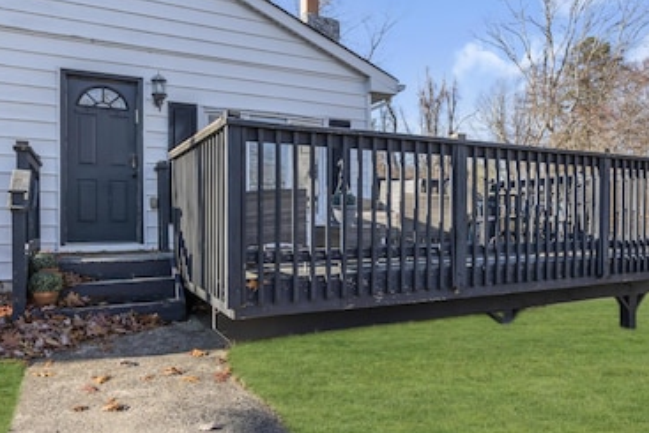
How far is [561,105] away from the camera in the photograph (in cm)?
1788

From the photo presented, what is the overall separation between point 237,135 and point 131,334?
2.99m

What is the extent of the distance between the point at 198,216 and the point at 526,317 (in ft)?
13.4

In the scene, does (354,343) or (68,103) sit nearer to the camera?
(354,343)

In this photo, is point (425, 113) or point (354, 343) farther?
point (425, 113)

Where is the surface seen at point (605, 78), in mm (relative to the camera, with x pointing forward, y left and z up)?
(17382, -8299, 4067)

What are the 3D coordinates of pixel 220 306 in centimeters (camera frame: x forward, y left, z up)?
(329, 55, -48)

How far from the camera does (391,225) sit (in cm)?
355

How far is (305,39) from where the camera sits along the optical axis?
8195 millimetres

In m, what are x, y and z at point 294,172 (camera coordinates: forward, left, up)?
(3.07, 0.14, 0.22)

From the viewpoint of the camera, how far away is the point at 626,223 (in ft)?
15.4

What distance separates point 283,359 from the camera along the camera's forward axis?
4732 mm

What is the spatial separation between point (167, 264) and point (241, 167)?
3.53 m

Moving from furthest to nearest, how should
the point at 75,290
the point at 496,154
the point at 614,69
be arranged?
the point at 614,69 > the point at 75,290 > the point at 496,154

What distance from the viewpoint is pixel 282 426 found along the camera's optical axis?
10.8ft

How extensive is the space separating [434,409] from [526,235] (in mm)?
1415

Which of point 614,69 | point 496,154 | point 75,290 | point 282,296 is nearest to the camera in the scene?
point 282,296

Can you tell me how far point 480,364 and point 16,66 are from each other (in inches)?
221

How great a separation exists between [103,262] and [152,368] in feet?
6.10

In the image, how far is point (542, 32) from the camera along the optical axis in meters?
18.9

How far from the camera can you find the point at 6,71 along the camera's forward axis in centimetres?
669

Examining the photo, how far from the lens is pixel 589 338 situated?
5300 mm

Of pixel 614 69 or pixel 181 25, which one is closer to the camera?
pixel 181 25
